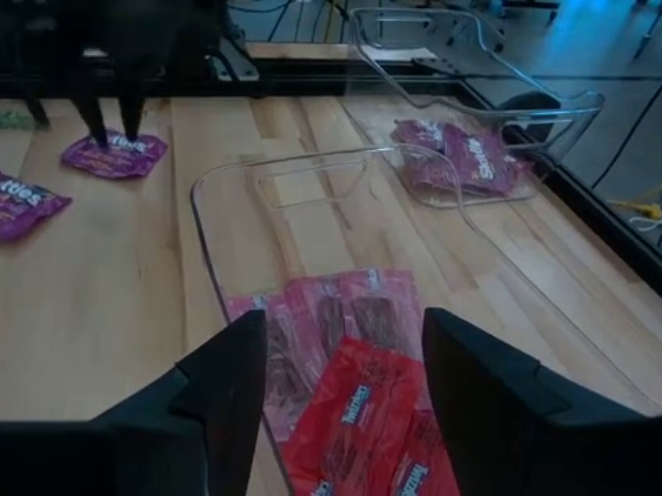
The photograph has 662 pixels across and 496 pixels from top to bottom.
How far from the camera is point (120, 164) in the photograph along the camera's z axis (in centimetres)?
40.6

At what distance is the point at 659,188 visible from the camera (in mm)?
2259

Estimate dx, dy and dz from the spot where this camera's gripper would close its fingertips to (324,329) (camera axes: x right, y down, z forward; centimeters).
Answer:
(-0.6, 3.5, 19.0)

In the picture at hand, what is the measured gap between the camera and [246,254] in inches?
13.97

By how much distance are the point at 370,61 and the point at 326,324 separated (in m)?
0.46

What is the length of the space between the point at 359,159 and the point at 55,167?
298mm

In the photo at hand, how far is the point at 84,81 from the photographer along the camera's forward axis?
31.8cm

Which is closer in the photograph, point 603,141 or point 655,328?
point 655,328

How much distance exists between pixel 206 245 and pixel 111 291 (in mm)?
80

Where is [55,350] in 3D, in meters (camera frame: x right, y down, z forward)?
(-0.172, 0.064, 0.266)

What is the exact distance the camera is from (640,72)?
11.260ft

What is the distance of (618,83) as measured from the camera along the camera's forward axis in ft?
10.85

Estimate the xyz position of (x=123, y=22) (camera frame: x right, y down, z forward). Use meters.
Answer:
(-0.131, -0.142, 0.272)

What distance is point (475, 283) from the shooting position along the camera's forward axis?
375 millimetres

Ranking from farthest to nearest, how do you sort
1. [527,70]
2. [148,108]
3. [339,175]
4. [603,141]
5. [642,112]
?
[527,70], [642,112], [603,141], [148,108], [339,175]

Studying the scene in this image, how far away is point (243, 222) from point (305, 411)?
18.1 cm

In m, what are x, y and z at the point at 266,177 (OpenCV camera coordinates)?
(-0.063, -0.069, 0.435)

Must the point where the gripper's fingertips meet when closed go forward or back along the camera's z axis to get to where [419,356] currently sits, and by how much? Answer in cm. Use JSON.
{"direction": "forward", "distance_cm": 18.4}

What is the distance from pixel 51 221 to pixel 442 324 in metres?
0.35

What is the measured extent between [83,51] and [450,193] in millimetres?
345

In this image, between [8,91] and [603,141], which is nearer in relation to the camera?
[8,91]

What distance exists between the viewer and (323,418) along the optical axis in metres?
0.25

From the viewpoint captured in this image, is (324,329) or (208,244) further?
(208,244)

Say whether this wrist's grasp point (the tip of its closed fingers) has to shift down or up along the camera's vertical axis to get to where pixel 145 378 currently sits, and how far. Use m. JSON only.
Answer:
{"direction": "down", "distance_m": 0.060}

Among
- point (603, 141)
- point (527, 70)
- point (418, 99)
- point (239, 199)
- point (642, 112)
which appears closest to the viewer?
point (239, 199)

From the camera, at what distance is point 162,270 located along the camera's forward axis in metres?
0.33

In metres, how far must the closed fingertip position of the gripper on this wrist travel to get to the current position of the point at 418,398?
0.17
